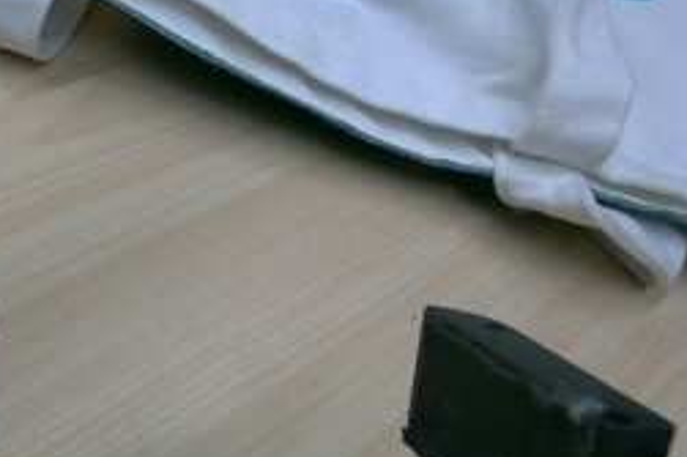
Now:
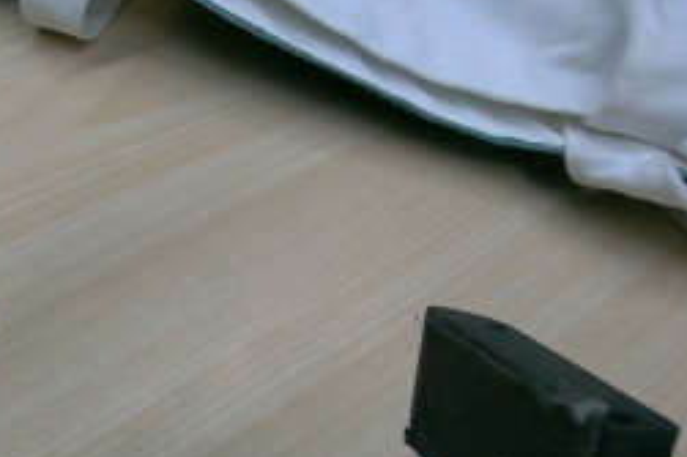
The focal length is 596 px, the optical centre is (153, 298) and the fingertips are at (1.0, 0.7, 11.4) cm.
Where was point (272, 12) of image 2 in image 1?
[220, 37]
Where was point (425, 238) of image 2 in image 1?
[365, 255]
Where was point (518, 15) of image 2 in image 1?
[452, 44]
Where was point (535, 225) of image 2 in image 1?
[467, 243]
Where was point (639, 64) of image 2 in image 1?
[556, 93]
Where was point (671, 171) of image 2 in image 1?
[587, 193]
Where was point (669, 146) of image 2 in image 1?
[587, 170]
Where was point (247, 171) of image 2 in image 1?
[195, 189]
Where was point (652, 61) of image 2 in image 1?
[568, 91]
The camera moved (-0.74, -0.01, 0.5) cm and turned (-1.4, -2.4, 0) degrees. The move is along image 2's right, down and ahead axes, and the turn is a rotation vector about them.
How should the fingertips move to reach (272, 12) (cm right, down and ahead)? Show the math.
In image 1: (220, 37)
Lens distortion: small
With the camera's turn undone = (220, 37) rotated by (1.4, 2.4, 0) degrees = (246, 18)
Disparity in x = 246 − 272 = -26 px
Pixels from centre = 246 − 153 = 93 px
Depth = (focal length × move right − pixels from centre × move ahead) ÷ disparity = (596 × (-0.74) − 93 × 0.5) ÷ (-26) = (-441.04 − 46.5) ÷ (-26) = -487.54 ÷ (-26) = 18.8 cm
Right of the camera = (x − centre x) × depth ÷ focal length = (272 − 153) × 18.8 ÷ 596 = 3.8 cm
Down from the camera = (y − centre y) × depth ÷ focal length = (12 − 298) × 18.8 ÷ 596 = -9.0 cm
From the fingertips = (right, down, depth) − fingertips = (3.8, -9.0, 18.8) − (1.0, 0.7, 11.4) = (2.8, -9.7, 7.4) cm
Between the fingers? no
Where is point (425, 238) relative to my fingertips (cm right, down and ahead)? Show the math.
In image 1: (365, 255)
Lens distortion: small
With the camera's turn undone = (365, 255) rotated by (1.4, 2.4, 0) degrees = (394, 240)
Disparity in x = 394 − 425 = -31 px
Pixels from centre = 394 − 153 = 241 px
Depth = (focal length × move right − pixels from centre × move ahead) ÷ disparity = (596 × (-0.74) − 241 × 0.5) ÷ (-31) = (-441.04 − 120.5) ÷ (-31) = -561.54 ÷ (-31) = 18.1 cm
Right of the camera = (x − centre x) × depth ÷ focal length = (425 − 153) × 18.1 ÷ 596 = 8.3 cm
Down from the camera = (y − centre y) × depth ÷ focal length = (238 − 298) × 18.1 ÷ 596 = -1.8 cm
From the fingertips = (right, down, depth) − fingertips = (8.3, -1.8, 18.1) − (1.0, 0.7, 11.4) = (7.3, -2.5, 6.7) cm
Between the fingers? no
